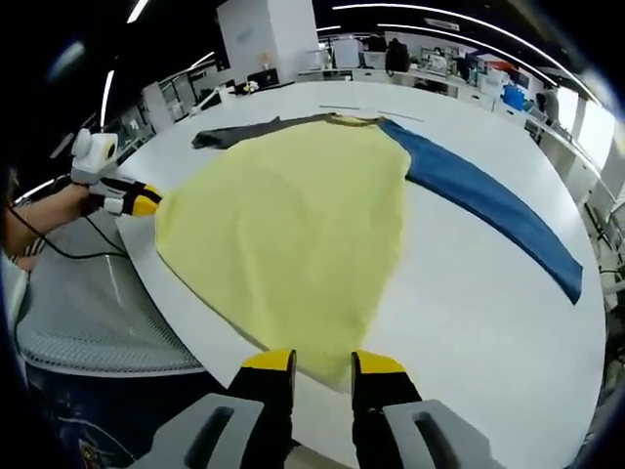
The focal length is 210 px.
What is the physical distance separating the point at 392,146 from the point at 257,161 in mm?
197

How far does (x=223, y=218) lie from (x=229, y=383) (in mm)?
178

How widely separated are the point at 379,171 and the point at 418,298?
5.98 inches

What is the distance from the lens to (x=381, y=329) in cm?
13.5

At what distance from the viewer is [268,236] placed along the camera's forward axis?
0.641 ft

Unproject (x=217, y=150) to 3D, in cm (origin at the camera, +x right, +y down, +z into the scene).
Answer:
(-21.7, -22.0, 36.4)

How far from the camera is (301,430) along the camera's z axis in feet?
0.340

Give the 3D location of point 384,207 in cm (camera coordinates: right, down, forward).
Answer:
(6.3, -4.5, 19.1)

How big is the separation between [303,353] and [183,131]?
106.9 centimetres

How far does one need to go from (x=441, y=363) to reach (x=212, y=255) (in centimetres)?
22.8

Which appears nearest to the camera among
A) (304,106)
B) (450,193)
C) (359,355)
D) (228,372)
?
(359,355)

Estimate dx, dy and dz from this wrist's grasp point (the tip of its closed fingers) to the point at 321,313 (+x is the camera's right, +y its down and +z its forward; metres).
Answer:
(-0.009, -0.012, 0.020)

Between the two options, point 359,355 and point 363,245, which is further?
point 363,245

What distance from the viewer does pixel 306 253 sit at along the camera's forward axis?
17.8cm

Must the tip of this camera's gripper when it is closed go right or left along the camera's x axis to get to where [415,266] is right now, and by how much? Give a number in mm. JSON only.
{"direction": "right", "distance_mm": 67}

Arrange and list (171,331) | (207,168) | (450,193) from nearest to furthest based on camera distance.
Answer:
(171,331) < (450,193) < (207,168)

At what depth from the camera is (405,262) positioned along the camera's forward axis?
0.158m

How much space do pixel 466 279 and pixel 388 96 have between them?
2.208 feet

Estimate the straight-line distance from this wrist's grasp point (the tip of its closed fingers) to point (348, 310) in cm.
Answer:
2.5

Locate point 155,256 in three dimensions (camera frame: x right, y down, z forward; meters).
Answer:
(-0.224, 0.004, 0.220)

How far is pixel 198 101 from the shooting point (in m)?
1.021

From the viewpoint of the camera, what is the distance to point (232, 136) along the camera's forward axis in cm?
39.6

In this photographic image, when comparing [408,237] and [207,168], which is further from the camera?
[207,168]

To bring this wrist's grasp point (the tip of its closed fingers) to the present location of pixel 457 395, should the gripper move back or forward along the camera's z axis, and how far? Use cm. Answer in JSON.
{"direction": "back", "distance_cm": 3.2}

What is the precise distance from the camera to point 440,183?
20.3cm

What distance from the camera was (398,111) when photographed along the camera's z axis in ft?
1.307

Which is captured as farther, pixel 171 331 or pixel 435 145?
pixel 435 145
